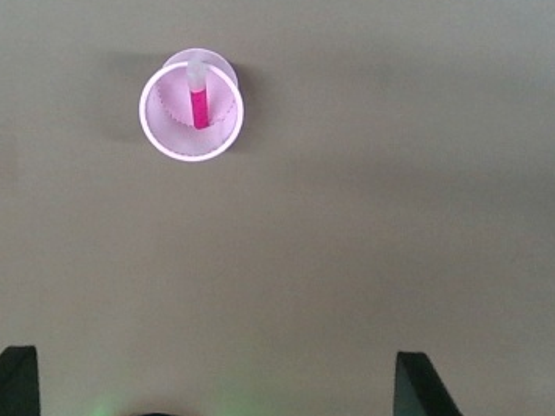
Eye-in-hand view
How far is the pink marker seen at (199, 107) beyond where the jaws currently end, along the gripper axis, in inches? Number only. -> 16.4
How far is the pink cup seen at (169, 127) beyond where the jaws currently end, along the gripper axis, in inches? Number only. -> 17.2
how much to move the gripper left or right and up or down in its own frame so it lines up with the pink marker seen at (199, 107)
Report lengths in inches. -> 1.7 to the left, 2.9 up
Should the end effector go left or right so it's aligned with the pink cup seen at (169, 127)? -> left
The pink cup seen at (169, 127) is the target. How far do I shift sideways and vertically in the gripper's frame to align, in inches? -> 2.9 to the left, 2.1 up
